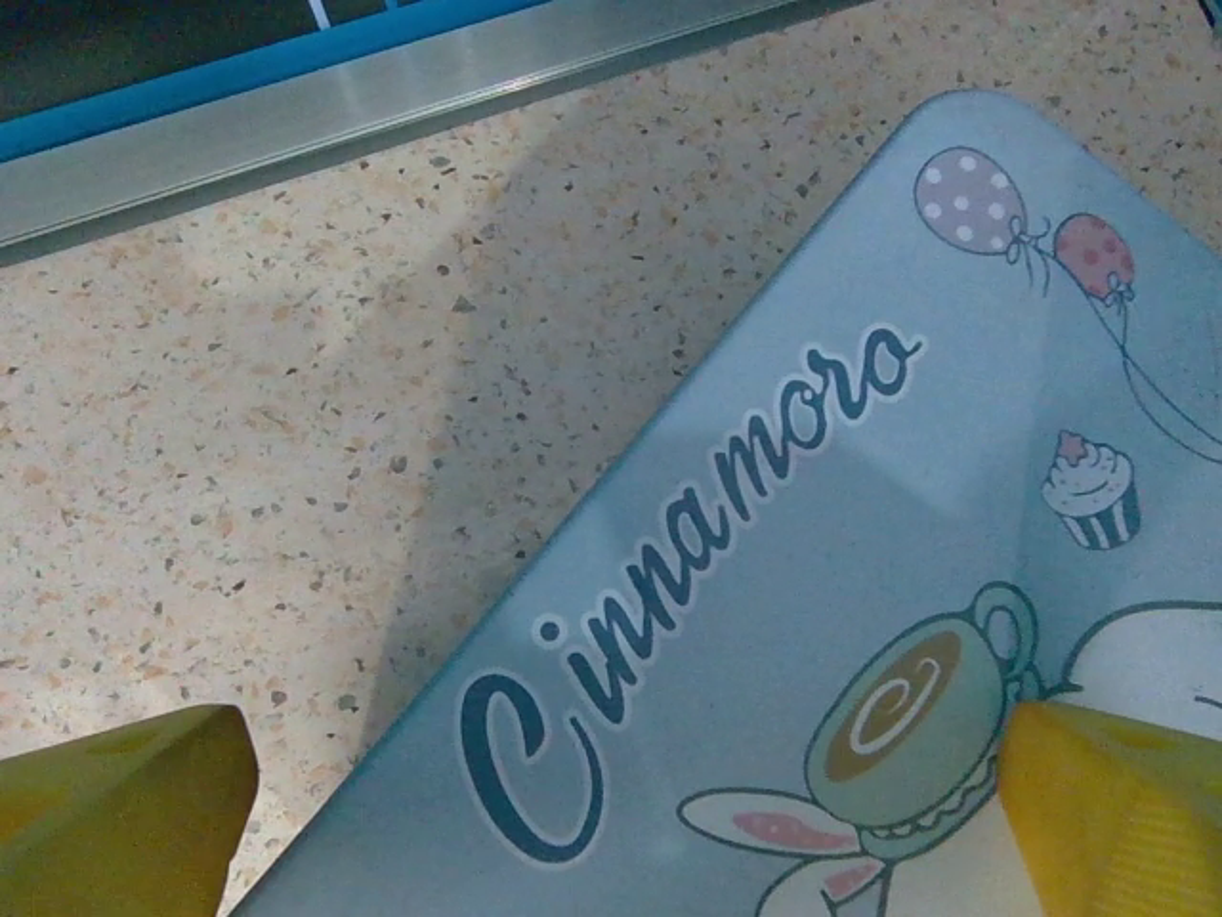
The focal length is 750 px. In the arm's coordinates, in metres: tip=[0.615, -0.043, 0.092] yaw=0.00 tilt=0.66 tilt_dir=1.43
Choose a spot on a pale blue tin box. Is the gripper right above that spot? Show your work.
Pale blue tin box: pixel (802, 574)
Going straight down, the gripper lands at: (624, 744)
Offset right in the image ≈ 0.022 m
Offset up in the image ≈ 0.021 m
Image right, in the arm's axes = (cos(yaw), sin(yaw)) = (cos(0.00), sin(0.00)) = (1.000, 0.000)
Image up, in the arm's axes = (-sin(yaw), cos(yaw)) = (0.000, 1.000)
Move = offset right * image right + offset up * image up = 0.022 * (1.000, 0.000) + 0.021 * (0.000, 1.000) = (0.022, 0.021) m
New position = tip + move = (0.615, -0.043) + (0.022, 0.021) = (0.637, -0.022) m
Length of the move = sqrt(0.022^2 + 0.021^2) = 0.030 m
Lined up (within 0.02 m)? 0.030 >= 0.02, so no
